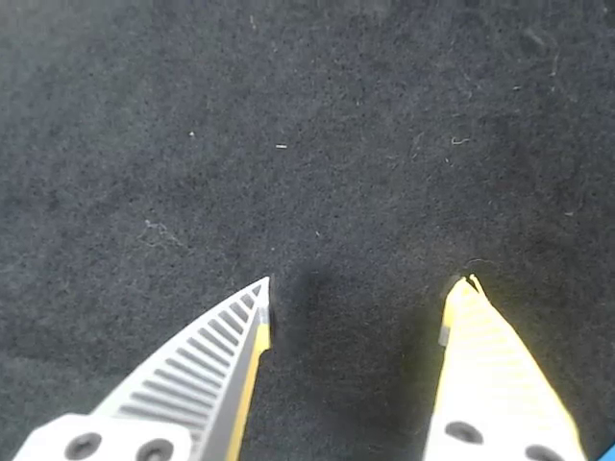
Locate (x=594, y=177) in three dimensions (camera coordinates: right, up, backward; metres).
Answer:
(0.097, 0.016, -0.142)

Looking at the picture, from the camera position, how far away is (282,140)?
13.8cm

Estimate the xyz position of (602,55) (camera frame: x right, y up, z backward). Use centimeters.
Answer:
(9.7, 5.4, -13.8)

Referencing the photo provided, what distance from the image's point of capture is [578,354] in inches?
5.88

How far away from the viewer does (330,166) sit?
5.50 inches

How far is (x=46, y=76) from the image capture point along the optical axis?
13.4 centimetres

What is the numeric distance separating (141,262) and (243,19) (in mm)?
83

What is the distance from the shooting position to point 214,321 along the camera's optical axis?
11.0cm

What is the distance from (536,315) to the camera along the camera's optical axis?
147mm

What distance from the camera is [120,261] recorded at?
14.2 cm

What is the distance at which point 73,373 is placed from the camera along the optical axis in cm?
14.6

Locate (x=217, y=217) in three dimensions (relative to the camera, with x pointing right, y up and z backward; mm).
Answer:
(-26, 2, -141)

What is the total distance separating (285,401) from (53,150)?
111mm

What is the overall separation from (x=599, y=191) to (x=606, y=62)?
41 millimetres

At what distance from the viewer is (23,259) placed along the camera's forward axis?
0.462 feet

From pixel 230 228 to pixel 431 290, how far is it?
0.070 meters

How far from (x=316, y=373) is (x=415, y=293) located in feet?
0.140

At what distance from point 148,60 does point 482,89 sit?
0.104 m
